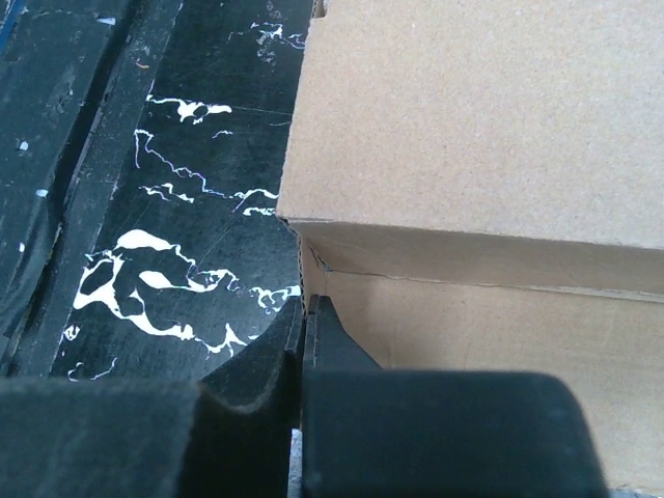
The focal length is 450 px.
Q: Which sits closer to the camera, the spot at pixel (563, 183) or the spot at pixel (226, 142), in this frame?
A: The spot at pixel (563, 183)
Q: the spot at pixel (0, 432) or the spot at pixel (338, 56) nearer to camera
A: The spot at pixel (0, 432)
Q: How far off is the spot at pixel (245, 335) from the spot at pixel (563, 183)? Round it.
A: 0.12 metres
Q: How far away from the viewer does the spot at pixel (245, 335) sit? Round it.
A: 0.17 metres
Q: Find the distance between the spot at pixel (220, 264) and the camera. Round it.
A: 0.18 metres
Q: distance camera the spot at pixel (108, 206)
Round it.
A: 0.20 metres
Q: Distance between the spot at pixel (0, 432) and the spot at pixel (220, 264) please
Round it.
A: 0.15 metres
